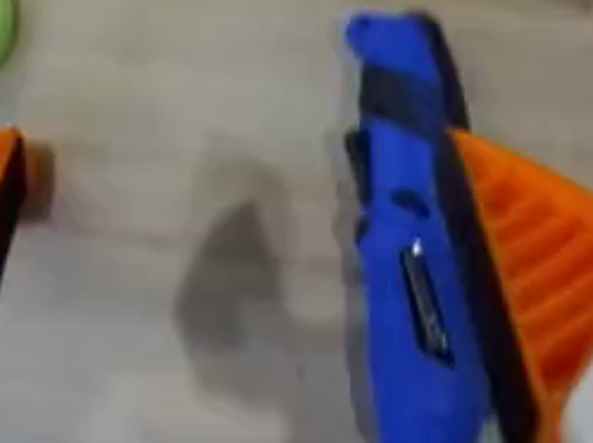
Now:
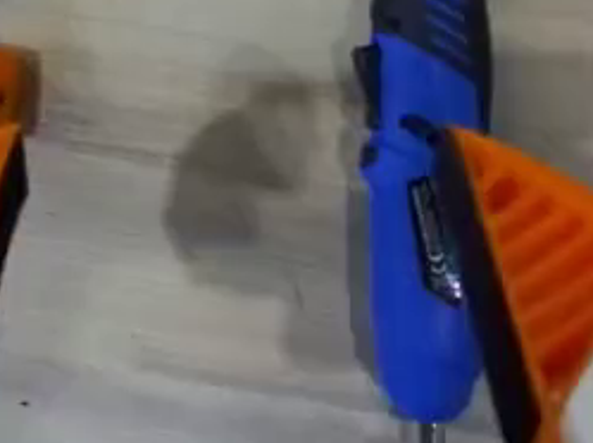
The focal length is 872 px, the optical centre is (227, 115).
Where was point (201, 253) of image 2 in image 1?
[205, 332]
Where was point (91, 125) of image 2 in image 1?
[102, 214]
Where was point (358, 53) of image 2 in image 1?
[349, 139]
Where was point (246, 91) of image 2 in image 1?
[249, 181]
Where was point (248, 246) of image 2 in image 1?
[252, 329]
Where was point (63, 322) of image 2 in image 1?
[71, 410]
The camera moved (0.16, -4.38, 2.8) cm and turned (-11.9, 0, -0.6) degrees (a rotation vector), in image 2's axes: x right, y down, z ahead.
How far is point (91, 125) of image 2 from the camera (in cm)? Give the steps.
Same point in image 1: (102, 214)
Lens distortion: small
With the camera's turn undone = (102, 214) rotated by (11.9, 0, 0.6) degrees = (102, 31)
Shift in y = 31 − 125 = -94 px
Pixels from centre = 31 − 115 = -84 px
Depth = (focal length × move down − pixels from centre × move ahead) ÷ shift = (872 × (-4.38) − (-84) × 2.8) ÷ (-94) = (-3819.36 − (-235.2)) ÷ (-94) = -3584.16 ÷ (-94) = 38.1 cm
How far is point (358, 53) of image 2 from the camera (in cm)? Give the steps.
Same point in image 1: (349, 139)
Lens distortion: small
With the camera's turn undone = (349, 139) rotated by (11.9, 0, 0.6) degrees = (352, -43)
Shift in y = -43 − 53 = -96 px
Pixels from centre = -43 − 115 = -158 px
Depth = (focal length × move down − pixels from centre × move ahead) ÷ shift = (872 × (-4.38) − (-158) × 2.8) ÷ (-96) = (-3819.36 − (-442.4)) ÷ (-96) = -3376.96 ÷ (-96) = 35.2 cm
